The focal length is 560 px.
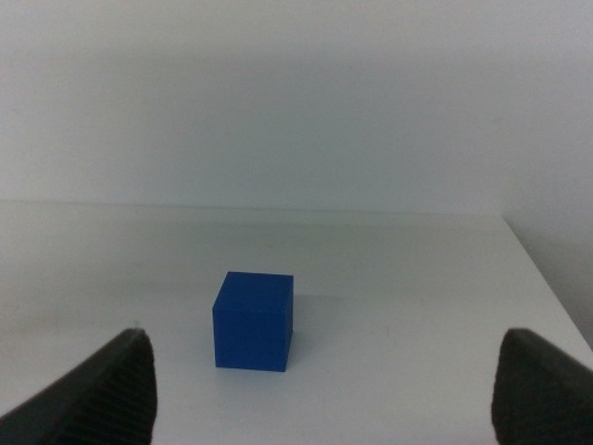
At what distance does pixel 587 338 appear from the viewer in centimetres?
72.1

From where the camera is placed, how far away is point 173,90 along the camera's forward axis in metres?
0.609

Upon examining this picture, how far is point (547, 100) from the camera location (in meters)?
0.606

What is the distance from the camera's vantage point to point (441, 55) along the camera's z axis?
1.932 ft

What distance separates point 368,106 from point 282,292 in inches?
11.54

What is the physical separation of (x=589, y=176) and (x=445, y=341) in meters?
0.330

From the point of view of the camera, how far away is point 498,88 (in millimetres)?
602

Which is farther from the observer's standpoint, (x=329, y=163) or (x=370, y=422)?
(x=329, y=163)

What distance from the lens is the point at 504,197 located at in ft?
2.139

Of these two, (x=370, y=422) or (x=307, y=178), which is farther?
(x=307, y=178)

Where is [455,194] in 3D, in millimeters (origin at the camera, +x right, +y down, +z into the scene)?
(184, -32, 652)

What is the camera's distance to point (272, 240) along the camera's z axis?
1.929 ft

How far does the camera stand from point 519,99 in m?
0.606

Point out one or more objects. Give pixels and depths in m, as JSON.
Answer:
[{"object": "blue cube", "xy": [253, 323], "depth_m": 0.376}]

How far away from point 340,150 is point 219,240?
0.172 meters

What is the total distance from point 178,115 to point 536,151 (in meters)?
0.401

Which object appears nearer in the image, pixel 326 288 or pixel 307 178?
pixel 326 288

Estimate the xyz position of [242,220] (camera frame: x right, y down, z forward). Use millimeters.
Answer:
(-61, -2, 633)
